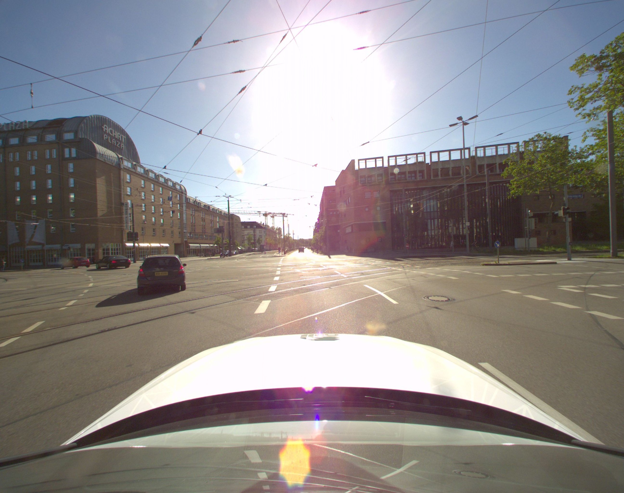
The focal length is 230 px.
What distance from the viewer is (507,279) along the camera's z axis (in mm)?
8809

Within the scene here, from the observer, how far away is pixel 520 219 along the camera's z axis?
147 feet

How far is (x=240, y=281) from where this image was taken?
1196cm

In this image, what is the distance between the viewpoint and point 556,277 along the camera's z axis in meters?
8.80

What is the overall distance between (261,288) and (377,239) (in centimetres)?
4332

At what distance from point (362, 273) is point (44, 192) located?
62.7 metres

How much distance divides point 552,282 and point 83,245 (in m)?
61.9

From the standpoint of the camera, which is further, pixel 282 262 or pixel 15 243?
pixel 15 243

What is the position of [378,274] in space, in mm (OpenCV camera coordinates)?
(3214, 1515, 12108)

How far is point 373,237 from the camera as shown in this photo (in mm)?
50150

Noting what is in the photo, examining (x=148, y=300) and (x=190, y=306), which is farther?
(x=148, y=300)

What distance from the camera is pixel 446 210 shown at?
44.6 meters

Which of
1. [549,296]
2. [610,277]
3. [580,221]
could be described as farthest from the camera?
[580,221]

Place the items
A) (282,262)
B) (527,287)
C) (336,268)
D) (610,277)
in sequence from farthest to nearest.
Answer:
(282,262) > (336,268) > (610,277) > (527,287)

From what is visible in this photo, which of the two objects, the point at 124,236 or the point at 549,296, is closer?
the point at 549,296

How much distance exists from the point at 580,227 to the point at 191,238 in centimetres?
10905

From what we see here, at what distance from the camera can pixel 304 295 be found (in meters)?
7.60

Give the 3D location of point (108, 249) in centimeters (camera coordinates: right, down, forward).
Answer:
(-4032, 82, 4526)

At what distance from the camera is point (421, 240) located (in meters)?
46.2

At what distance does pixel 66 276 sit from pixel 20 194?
4542 centimetres

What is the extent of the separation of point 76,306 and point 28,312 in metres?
1.07

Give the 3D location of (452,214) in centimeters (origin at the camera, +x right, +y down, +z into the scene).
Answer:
(2575, -581, 4422)

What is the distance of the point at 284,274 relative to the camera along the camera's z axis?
46.9ft
